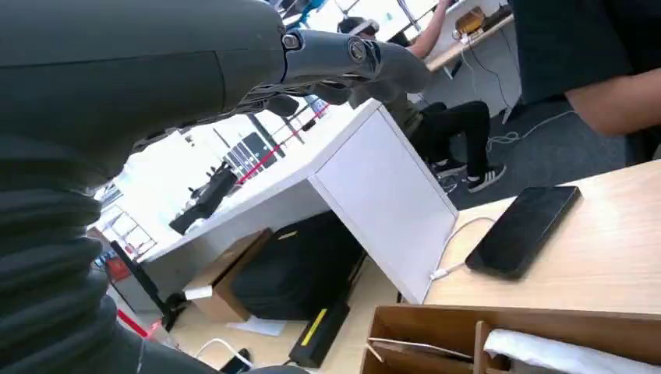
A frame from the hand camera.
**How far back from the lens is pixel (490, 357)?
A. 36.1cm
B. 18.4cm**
B. 18.4cm

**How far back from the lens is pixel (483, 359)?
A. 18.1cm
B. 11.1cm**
A. 18.1cm

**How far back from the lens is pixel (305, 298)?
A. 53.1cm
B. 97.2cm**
A. 53.1cm

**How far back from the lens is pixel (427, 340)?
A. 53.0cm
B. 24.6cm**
B. 24.6cm

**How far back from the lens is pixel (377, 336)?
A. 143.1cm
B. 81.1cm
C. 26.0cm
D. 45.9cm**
C. 26.0cm

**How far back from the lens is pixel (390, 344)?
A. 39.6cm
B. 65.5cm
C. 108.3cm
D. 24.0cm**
D. 24.0cm

